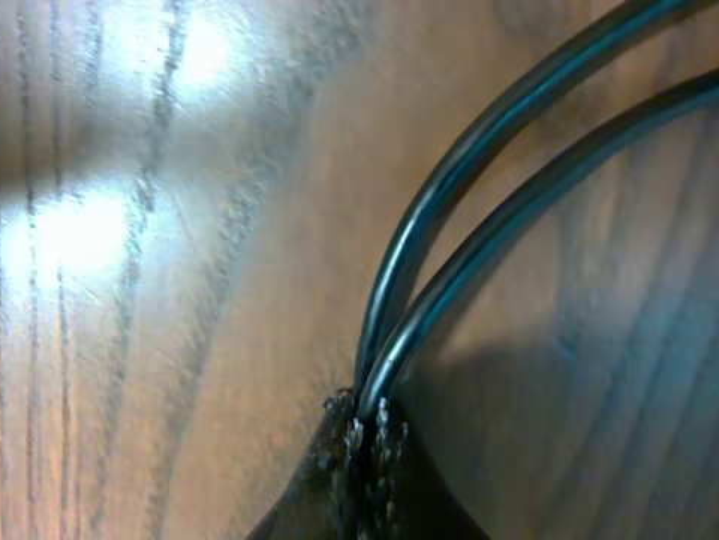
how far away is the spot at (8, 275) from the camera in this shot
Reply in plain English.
From the lens, the spot at (8, 275) is about 0.094 meters away.
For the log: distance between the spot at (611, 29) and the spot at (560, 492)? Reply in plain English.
The estimated distance from the spot at (560, 492) to the spot at (611, 29) is 0.089 meters.
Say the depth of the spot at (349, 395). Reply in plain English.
The distance between the lens and the spot at (349, 395) is 0.096 meters.
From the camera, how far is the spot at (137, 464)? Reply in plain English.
The range from the camera to the spot at (137, 464) is 0.103 meters.
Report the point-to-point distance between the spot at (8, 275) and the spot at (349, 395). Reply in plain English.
The distance separating the spot at (8, 275) and the spot at (349, 395) is roughly 0.071 meters.
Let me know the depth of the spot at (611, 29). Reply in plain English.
In this image, the depth of the spot at (611, 29) is roughly 0.079 meters.
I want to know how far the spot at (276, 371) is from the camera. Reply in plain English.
As far as I can tell, the spot at (276, 371) is 0.097 meters from the camera.
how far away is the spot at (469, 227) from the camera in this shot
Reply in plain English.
In camera coordinates, the spot at (469, 227) has a depth of 0.089 meters.
